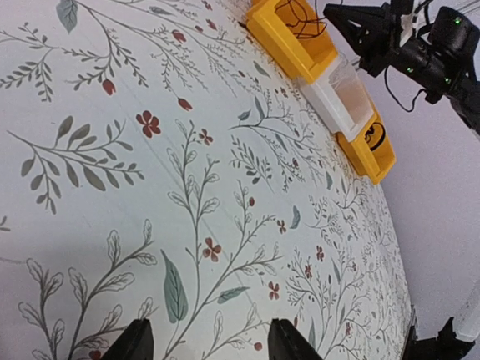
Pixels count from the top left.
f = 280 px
<question>Does the floral cloth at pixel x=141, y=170 sit on the left-hand side of the gripper in this picture?</question>
<answer>Yes.</answer>
<question>In the wrist camera, up or down from the end effector centerline, how far is the floral cloth, in cm? Use a full sentence.</question>
<answer>Viewed through the wrist-mounted camera, the floral cloth is displaced vertically from the gripper's boresight by 3.4 centimeters up.</answer>
<question>In this picture, how far from the camera is the floral cloth, in cm? Use a full sentence.</question>
<answer>Along the camera's viewing axis, the floral cloth is 14.2 centimeters out.</answer>
